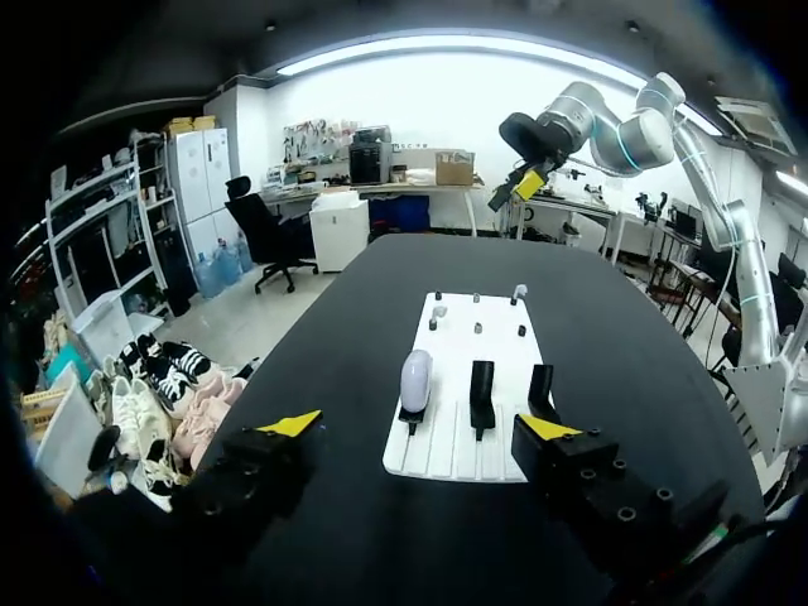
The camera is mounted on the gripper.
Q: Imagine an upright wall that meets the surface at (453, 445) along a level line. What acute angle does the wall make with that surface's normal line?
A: around 0 degrees
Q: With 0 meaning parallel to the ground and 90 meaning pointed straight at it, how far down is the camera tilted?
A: around 30 degrees
